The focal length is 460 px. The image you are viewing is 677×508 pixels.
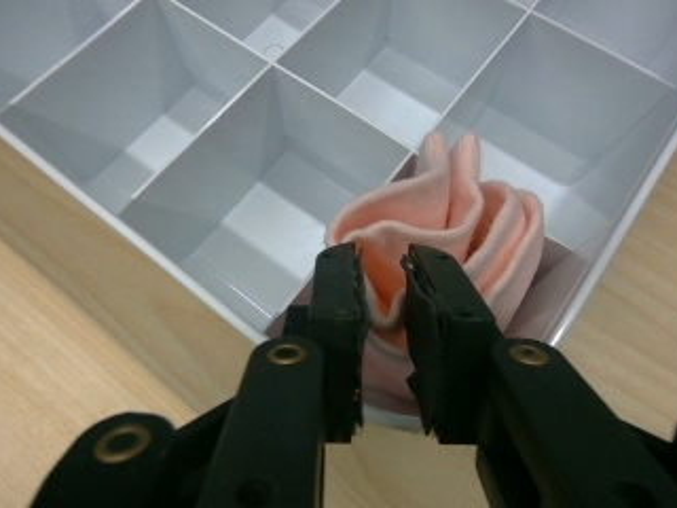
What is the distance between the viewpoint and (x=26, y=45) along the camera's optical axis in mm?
213

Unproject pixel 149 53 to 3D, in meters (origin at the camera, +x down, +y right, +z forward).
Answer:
(-0.085, -0.081, 0.196)

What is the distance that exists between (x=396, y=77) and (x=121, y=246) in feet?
0.504

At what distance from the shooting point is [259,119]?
0.591 ft

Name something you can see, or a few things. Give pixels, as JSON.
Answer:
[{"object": "folded pink cloth", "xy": [443, 227]}]

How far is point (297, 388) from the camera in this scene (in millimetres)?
61

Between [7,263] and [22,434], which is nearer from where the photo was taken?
[22,434]

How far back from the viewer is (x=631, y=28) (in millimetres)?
215

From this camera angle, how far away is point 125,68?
0.191 meters

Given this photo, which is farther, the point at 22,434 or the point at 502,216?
the point at 22,434

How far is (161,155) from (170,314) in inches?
3.03

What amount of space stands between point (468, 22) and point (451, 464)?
0.588 ft

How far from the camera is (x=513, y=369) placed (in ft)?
0.210

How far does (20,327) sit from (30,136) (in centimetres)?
7.7

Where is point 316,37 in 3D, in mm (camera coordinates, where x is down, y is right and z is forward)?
(-85, -9, 180)

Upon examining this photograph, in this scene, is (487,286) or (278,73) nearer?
(487,286)

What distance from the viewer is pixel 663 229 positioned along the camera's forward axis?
20.2 cm

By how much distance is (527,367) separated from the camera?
65 mm
